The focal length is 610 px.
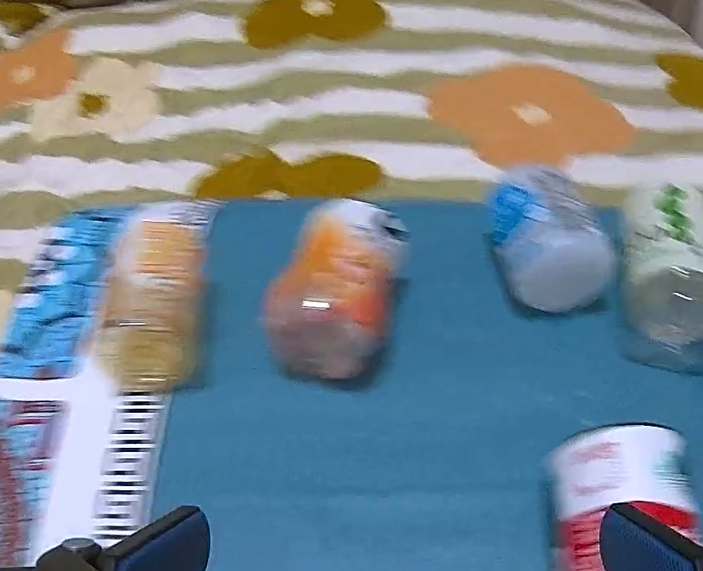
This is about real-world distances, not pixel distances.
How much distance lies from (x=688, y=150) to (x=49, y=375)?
79.7 centimetres

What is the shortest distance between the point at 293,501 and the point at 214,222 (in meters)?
0.208

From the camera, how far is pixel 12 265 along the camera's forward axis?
2.181 ft

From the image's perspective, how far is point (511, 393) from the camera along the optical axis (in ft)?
1.026

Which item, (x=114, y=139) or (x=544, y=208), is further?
(x=114, y=139)

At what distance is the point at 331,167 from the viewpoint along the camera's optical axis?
0.752m

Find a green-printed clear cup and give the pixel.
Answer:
(674, 281)

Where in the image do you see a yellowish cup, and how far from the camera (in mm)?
(156,297), 306 mm

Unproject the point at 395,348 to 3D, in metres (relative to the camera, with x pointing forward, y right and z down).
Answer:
(0.335, 0.024, 0.035)

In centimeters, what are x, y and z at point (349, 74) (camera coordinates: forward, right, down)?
(88.2, -0.7, -32.0)

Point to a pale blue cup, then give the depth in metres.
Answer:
(548, 252), 0.319 metres

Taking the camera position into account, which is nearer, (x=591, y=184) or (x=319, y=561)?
(x=319, y=561)

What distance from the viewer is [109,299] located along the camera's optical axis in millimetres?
308

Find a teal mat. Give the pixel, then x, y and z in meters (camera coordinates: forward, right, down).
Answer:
[401, 444], at (0.296, 0.025, 0.079)

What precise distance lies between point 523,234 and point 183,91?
2.421 feet

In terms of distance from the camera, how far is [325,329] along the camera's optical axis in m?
0.292

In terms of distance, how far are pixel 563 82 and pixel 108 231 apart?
2.354ft

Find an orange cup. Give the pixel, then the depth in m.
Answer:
(336, 289), 0.290 m

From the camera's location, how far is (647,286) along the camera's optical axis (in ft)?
1.010

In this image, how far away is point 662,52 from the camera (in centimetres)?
93.9

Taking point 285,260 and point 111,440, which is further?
point 285,260

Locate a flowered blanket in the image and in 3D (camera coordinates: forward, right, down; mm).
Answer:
(336, 85), at (867, -26, -297)

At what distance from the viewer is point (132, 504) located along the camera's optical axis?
27.9 cm
